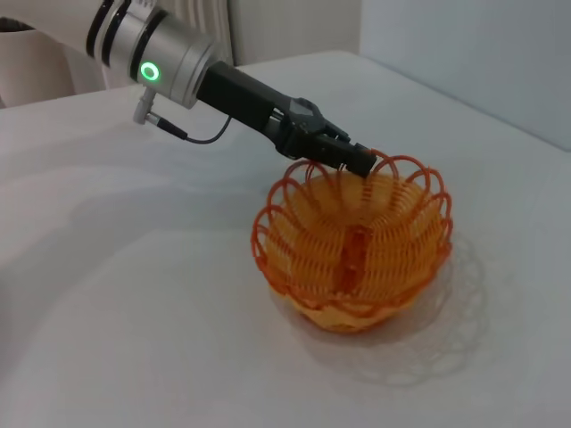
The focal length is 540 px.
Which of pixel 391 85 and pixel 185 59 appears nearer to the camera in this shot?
pixel 185 59

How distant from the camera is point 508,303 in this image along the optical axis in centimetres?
32.2

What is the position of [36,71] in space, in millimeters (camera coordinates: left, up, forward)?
(602, 339, 1286)

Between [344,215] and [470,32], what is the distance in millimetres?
289

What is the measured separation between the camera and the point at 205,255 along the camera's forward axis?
0.38 m

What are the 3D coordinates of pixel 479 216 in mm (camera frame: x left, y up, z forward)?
(-139, -1, 403)

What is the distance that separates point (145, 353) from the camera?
0.30 meters

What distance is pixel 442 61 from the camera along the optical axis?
60.4cm

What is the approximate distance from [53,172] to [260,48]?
1.19m

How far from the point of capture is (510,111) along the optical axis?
1.738 feet

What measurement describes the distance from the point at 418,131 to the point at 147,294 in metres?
0.32

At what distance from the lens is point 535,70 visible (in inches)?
19.32

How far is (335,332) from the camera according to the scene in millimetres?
308

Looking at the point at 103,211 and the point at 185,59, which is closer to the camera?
the point at 185,59

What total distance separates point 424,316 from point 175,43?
22.8 cm

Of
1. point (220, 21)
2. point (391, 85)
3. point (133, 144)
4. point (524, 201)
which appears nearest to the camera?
point (524, 201)

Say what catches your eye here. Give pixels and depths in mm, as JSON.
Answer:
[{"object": "basket", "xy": [357, 259], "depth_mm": 354}]

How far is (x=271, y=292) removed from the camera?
0.34 meters
